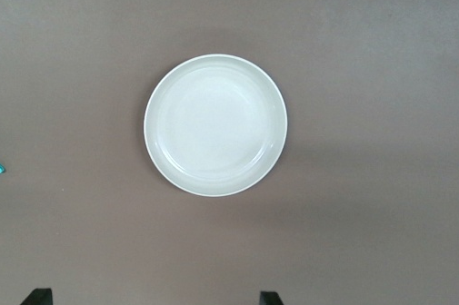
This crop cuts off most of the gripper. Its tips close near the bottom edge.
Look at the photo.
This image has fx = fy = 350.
**Question:** Lining up with the plate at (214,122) — what's the left/right and up/down move for the gripper? In mm, please.
**Answer:** right by 60, up by 90

**Question:** From the tips of the fingers, how far forward along the approach axis is the plate? In mm, please. Just the number.
**Answer:** 349

